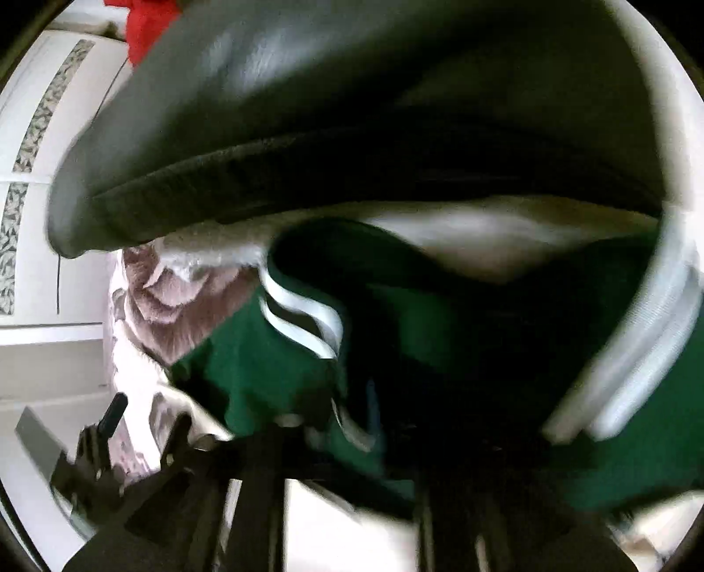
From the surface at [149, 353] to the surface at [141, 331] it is 3.1 centimeters.
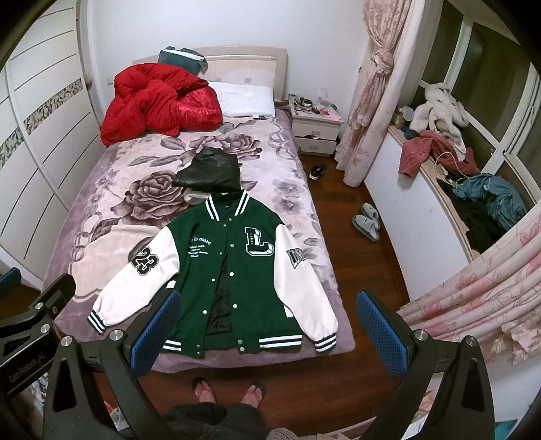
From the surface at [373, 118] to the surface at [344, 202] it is 69.1 centimeters.
